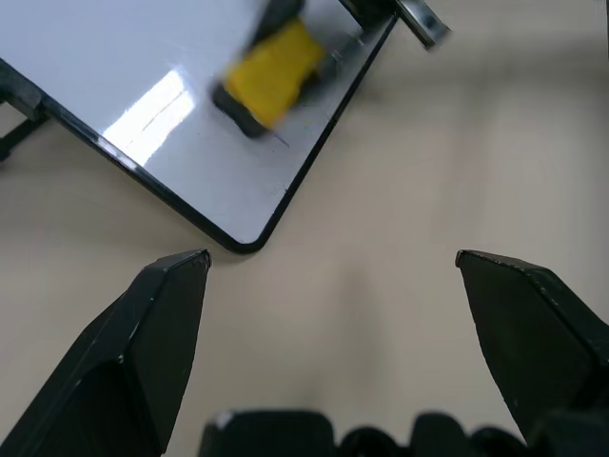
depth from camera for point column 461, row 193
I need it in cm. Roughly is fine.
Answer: Roughly 19 cm
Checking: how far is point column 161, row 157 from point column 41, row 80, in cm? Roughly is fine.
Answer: Roughly 5 cm
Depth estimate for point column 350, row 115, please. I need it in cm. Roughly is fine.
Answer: Roughly 22 cm
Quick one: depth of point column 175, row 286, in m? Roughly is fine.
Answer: Roughly 0.08 m
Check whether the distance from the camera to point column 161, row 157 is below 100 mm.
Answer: No
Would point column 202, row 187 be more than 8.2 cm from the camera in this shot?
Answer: Yes
